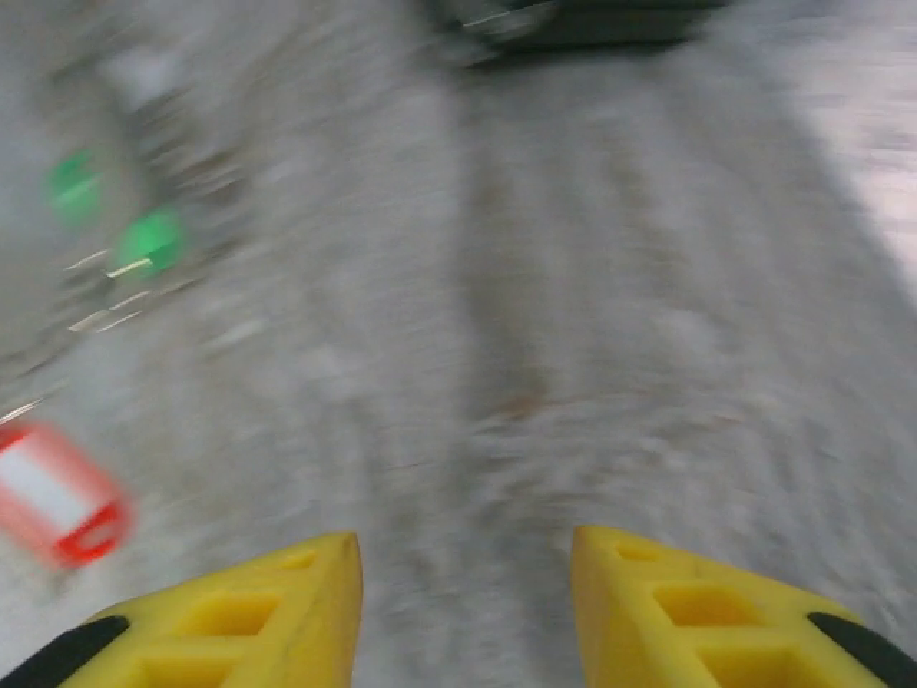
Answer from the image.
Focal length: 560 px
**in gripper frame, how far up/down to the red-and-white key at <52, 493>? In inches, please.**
down by 1.5

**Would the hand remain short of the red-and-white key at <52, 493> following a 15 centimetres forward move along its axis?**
no

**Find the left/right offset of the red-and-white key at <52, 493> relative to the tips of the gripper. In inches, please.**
left by 4.8

